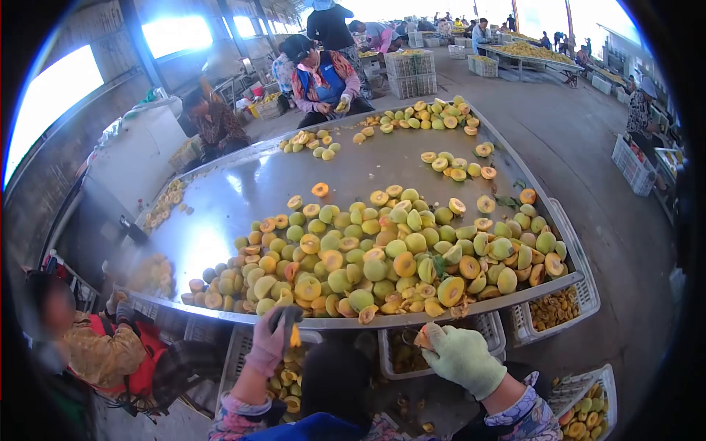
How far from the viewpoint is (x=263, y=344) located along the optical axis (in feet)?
1.031

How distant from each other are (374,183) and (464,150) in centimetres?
41.2

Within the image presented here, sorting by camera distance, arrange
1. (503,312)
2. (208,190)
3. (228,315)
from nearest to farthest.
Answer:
(228,315) < (503,312) < (208,190)

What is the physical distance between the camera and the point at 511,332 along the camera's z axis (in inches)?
22.07

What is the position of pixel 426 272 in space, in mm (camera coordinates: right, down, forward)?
(164, 111, 441)

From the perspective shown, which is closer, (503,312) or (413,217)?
(413,217)

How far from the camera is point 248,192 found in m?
1.358

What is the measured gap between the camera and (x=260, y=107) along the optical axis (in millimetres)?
2869

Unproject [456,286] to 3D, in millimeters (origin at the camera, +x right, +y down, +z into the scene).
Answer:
(220, 137, 402)

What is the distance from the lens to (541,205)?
49.8 cm

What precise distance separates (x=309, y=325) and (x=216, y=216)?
91.8cm

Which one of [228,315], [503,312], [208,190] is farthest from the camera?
[208,190]

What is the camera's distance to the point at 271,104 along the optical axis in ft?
9.448

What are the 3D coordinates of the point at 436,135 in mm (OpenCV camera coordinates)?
(405, -378, 919)

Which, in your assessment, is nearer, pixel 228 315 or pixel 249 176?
pixel 228 315

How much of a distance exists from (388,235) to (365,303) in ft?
0.672

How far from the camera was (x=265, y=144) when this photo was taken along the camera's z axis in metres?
1.266

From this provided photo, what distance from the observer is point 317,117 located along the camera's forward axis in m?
1.342

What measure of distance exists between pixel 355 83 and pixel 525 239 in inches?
50.76

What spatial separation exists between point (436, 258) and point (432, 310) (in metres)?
0.109

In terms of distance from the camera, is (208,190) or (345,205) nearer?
(345,205)

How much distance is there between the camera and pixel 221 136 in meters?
1.517

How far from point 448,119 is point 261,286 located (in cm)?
100.2
